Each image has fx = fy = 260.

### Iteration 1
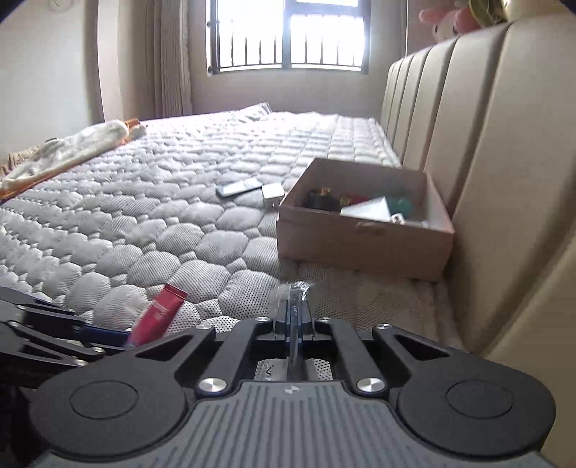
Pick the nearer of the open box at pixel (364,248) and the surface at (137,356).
the surface at (137,356)

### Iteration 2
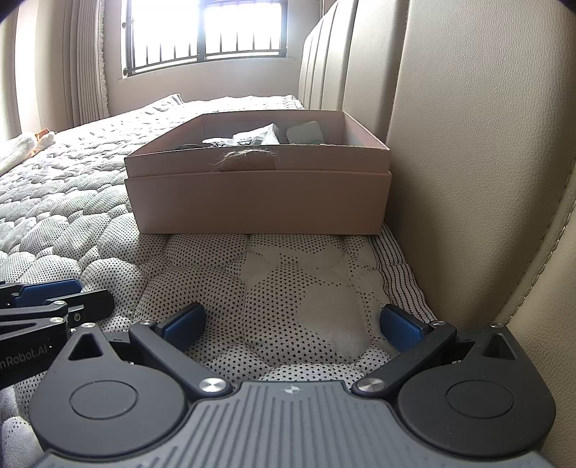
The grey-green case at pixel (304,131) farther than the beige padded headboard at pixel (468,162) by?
0.221 metres
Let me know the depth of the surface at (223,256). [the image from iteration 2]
0.182 metres
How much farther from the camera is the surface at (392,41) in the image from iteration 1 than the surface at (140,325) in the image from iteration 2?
1.477 metres
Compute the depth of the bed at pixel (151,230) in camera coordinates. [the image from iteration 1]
0.371 metres
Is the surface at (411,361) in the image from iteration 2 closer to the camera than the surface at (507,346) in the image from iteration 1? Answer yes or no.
yes
